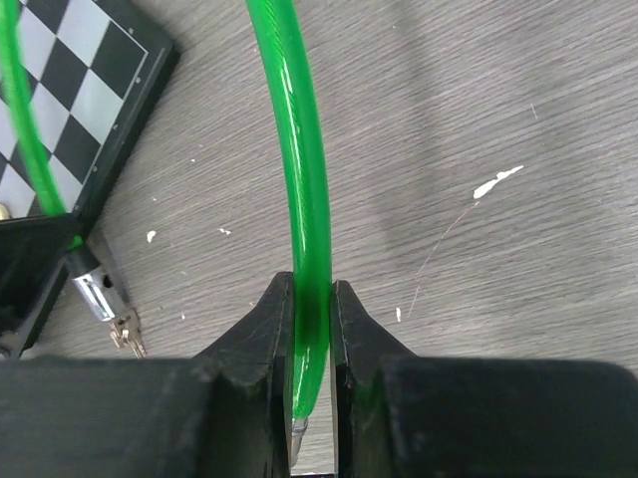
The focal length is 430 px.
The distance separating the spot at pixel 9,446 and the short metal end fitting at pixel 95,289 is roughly 313 mm.
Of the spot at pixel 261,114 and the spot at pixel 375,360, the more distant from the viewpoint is the spot at pixel 261,114.
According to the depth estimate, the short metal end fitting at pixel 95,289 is 310 mm from the camera.
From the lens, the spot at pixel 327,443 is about 281 mm away.
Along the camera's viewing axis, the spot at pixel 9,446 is 30 mm out.
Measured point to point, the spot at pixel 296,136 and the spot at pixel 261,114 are 152 mm apart.
